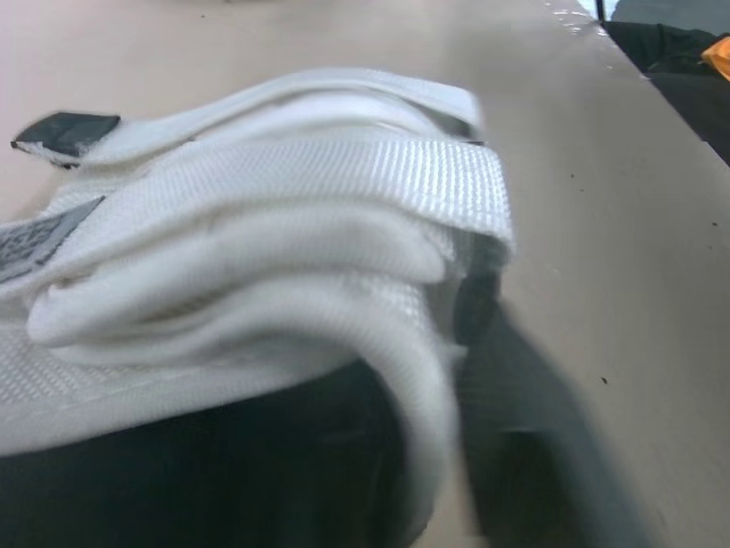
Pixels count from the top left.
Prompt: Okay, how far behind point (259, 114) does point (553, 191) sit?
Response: 89 mm.

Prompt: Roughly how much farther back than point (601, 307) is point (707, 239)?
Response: 25 mm.

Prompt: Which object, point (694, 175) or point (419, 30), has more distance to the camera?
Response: Point (419, 30).

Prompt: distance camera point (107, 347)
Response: 63 mm.

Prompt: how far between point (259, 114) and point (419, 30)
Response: 225 mm.

